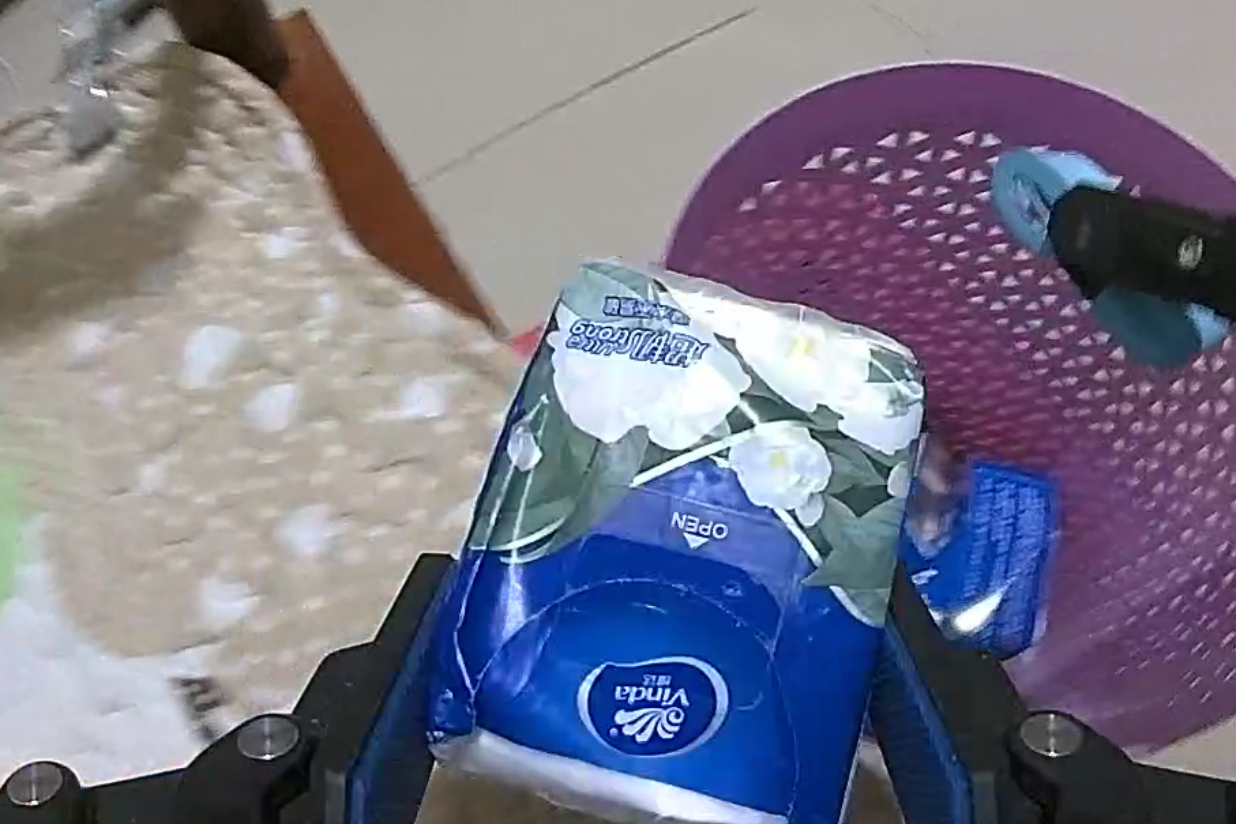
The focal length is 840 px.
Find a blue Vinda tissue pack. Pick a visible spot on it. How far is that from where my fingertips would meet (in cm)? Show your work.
Where the fingertips would meet: at (658, 573), depth ≈ 13.1 cm
Blue Vinda tissue pack: at (662, 608), depth ≈ 9.8 cm
Ahead = object depth − fingertip depth = 9.8 − 13.1 = -3.3 cm
Right of the fingertips ≈ 0.1 cm
Down from the fingertips ≈ -0.4 cm
Straight-line distance = √(ahead² + right² + down²) = √((-3.3)² + 0.1² + (-0.4)²) = 3.3 cm
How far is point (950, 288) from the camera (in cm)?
33.5
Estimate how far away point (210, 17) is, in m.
0.21
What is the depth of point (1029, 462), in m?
0.38
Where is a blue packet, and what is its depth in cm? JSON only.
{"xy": [988, 522], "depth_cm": 35.8}
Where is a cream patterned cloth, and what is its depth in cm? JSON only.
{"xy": [124, 441], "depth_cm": 17.8}
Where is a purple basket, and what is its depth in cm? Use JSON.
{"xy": [1214, 485], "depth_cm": 25.3}
